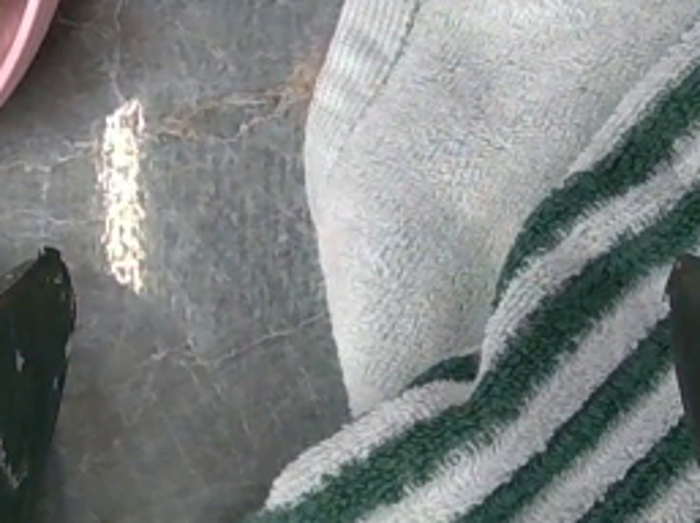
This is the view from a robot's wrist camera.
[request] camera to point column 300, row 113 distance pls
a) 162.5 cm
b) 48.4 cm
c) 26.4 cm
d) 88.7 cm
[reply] c) 26.4 cm
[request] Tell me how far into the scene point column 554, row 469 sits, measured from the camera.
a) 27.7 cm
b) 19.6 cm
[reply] b) 19.6 cm
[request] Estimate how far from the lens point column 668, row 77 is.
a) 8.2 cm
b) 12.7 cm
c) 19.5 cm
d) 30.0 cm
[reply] c) 19.5 cm
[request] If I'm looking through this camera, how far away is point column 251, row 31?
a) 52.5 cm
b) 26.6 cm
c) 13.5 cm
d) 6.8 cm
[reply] b) 26.6 cm
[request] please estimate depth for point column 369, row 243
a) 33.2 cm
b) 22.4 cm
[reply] b) 22.4 cm
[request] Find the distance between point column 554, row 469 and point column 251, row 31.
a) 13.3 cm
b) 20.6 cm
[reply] a) 13.3 cm
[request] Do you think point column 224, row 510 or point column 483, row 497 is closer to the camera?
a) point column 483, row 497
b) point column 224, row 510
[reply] a) point column 483, row 497
